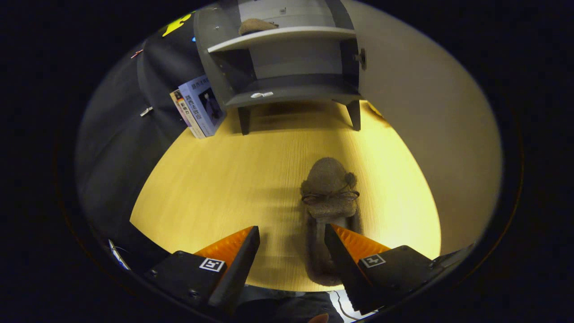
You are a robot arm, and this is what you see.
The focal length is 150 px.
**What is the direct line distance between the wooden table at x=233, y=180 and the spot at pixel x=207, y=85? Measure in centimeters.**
About 41cm apart.

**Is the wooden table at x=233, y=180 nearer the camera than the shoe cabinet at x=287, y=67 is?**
yep

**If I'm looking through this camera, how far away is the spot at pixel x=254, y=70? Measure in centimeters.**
I'd say 44cm.

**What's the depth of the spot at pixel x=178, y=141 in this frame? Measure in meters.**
The spot at pixel x=178, y=141 sits about 0.49m away.

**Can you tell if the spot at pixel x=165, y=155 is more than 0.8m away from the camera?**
nope

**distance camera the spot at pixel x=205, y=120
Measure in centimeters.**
It's 40cm away.

